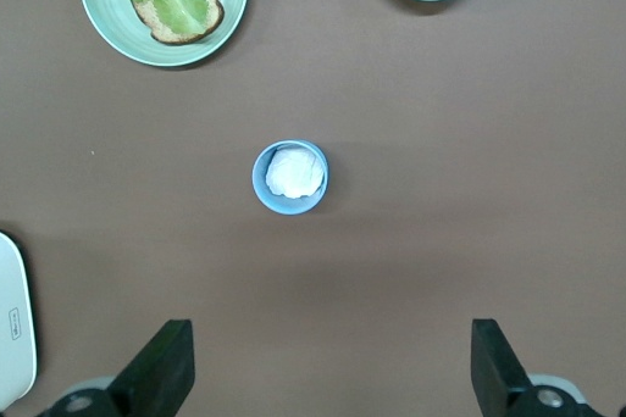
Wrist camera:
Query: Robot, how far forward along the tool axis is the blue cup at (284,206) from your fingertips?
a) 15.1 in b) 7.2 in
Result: a
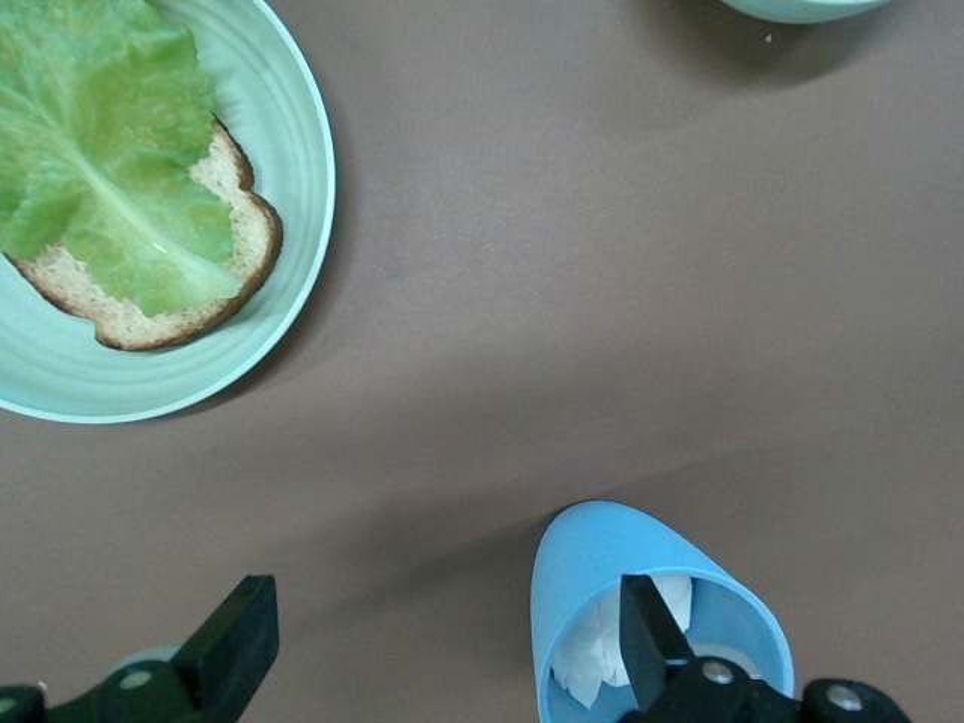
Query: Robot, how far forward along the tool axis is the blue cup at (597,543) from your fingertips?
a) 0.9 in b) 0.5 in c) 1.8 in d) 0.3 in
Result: c
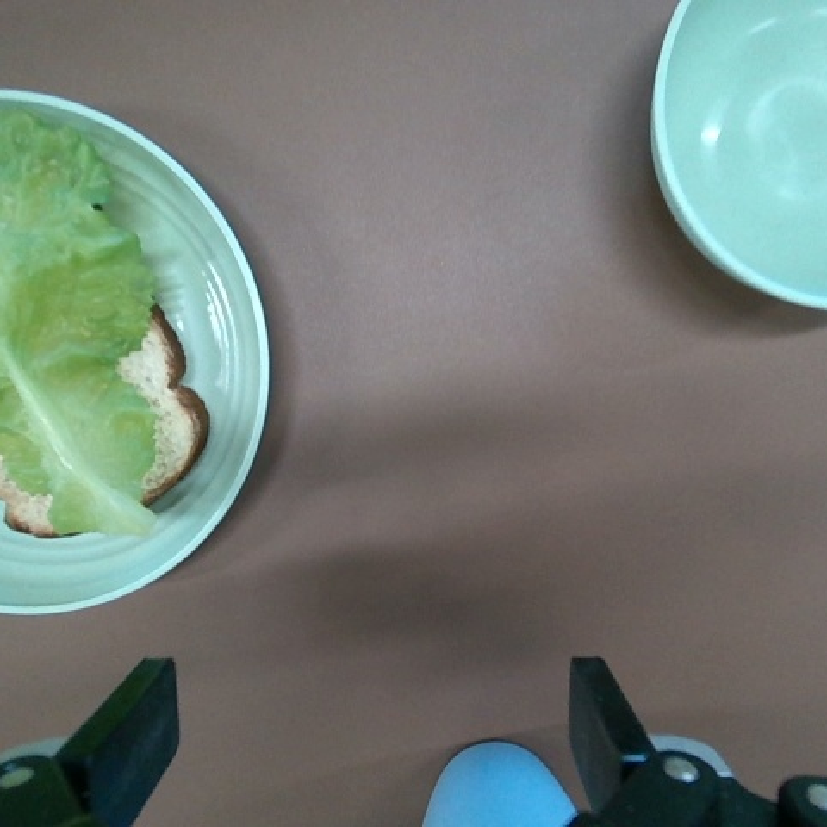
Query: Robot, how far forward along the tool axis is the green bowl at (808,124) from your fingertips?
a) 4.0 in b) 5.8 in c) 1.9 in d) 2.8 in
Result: a
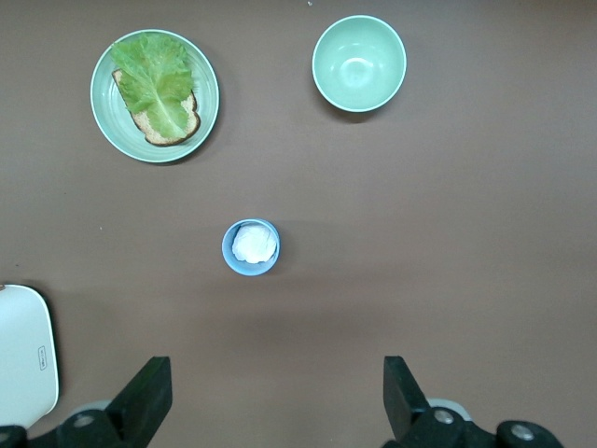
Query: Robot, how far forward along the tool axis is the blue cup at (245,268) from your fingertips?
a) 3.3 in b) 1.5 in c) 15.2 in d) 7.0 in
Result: c
